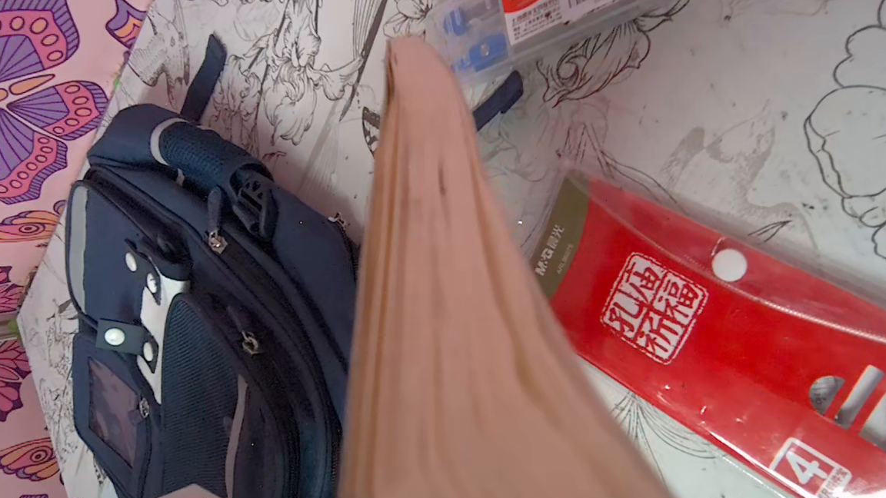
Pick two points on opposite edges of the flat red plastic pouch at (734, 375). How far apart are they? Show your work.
Physical size ≈ 7.7 cm
Endpoints: (705, 440), (785, 263)
Size in pixels = √((785 - 705)² + (440 - 263)²) = 194 px
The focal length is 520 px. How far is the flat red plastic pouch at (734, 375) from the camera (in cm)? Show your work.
Depth = focal length × physical size / size in pixels = 520 × 7.7 / 194 = 20.6 cm
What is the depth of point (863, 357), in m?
0.19
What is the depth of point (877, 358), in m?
0.19
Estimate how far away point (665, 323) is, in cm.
22.8
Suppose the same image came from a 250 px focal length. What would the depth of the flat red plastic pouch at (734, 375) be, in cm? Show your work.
Depth = focal length × physical size / size in pixels = 250 × 7.7 / 194 = 9.9 cm
